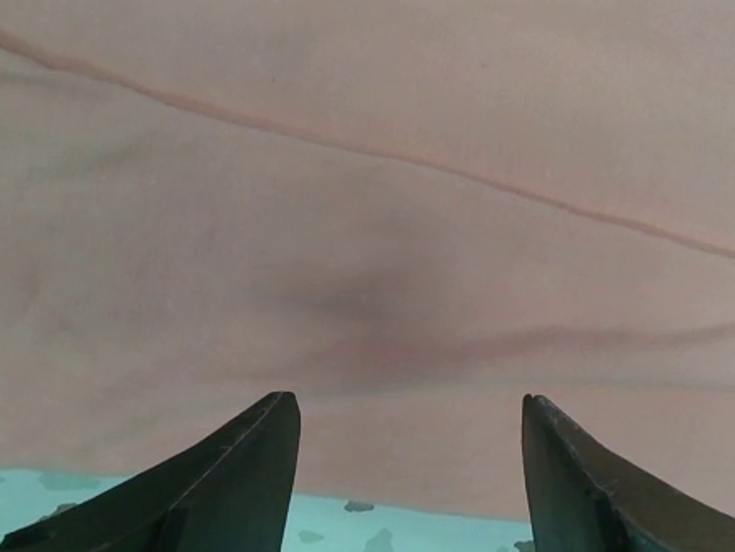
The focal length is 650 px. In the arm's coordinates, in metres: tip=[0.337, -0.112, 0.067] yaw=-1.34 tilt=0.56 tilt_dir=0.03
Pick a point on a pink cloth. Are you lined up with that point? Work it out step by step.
Pink cloth: pixel (423, 162)
Where the gripper would land: (392, 325)
Error right in the picture ~ 0.010 m
Error up in the picture ~ 0.050 m
Picture right, in the arm's axes = (cos(yaw), sin(yaw)) = (cos(-1.34), sin(-1.34)) = (0.229, -0.973)
Picture up, in the arm's axes = (-sin(yaw), cos(yaw)) = (0.973, 0.229)
Move = error right * picture right + error up * picture up = 0.010 * (0.229, -0.973) + 0.050 * (0.973, 0.229) = (0.051, 0.002) m
Target = tip + move = (0.337, -0.112) + (0.051, 0.002) = (0.388, -0.110) m
Length of the move = sqrt(0.051**2 + 0.002**2) = 0.051 m
Lined up (within 0.02 m)? 0.051 >= 0.02, so no
